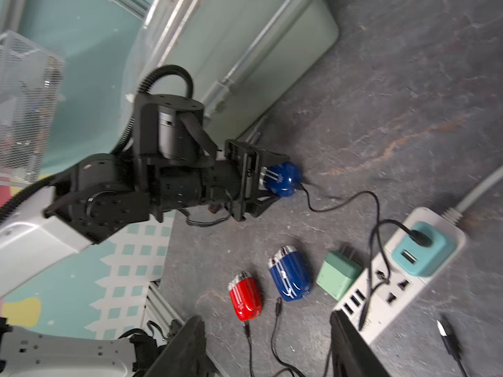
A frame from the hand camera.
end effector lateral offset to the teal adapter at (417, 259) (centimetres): right 13
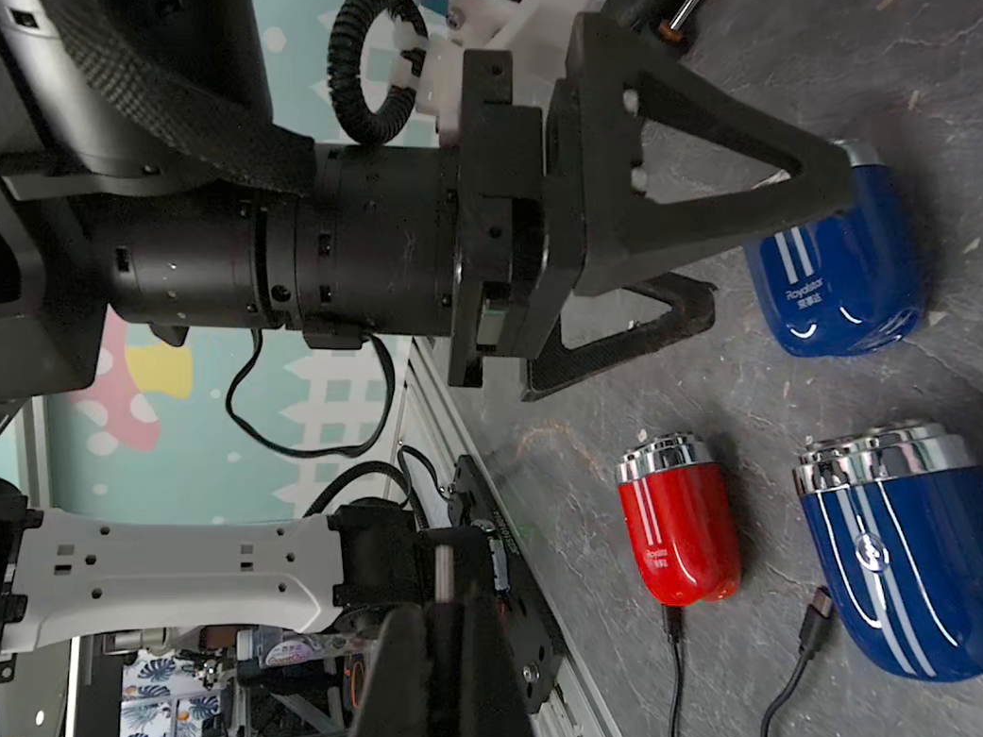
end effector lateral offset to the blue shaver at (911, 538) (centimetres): right 14
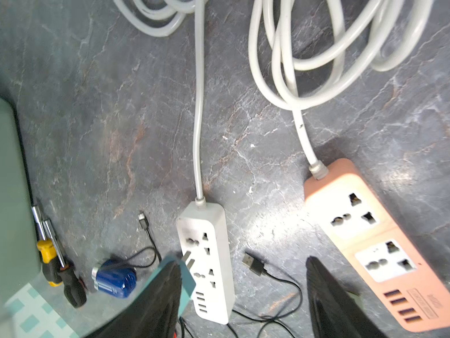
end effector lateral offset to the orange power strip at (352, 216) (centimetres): right 9
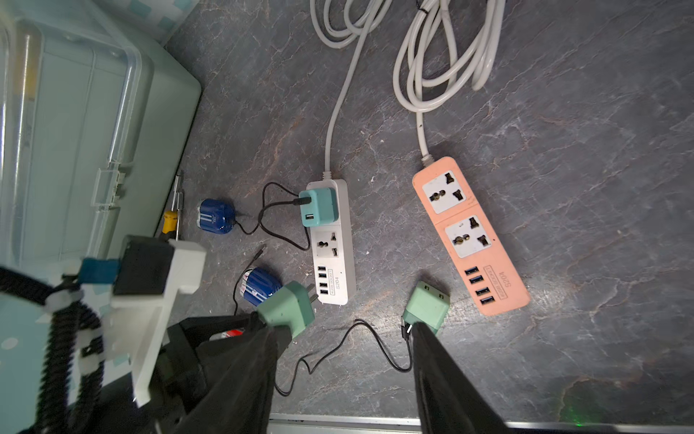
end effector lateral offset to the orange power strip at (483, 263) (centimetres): right 15
